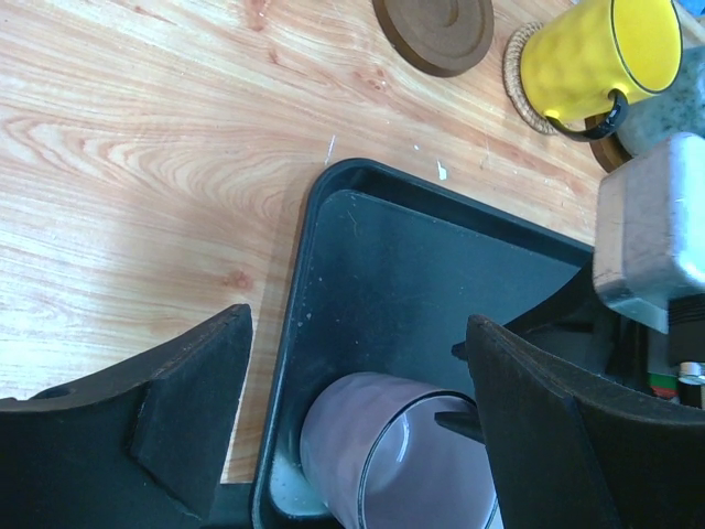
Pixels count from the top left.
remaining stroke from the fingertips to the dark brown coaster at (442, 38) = 25.8 centimeters
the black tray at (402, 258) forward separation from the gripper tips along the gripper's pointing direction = 12.2 centimeters
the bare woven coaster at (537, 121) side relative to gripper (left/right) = right
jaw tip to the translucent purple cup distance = 17.6 centimeters
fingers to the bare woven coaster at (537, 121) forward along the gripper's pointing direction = 26.0 centimeters
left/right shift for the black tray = right: 2.9 centimeters
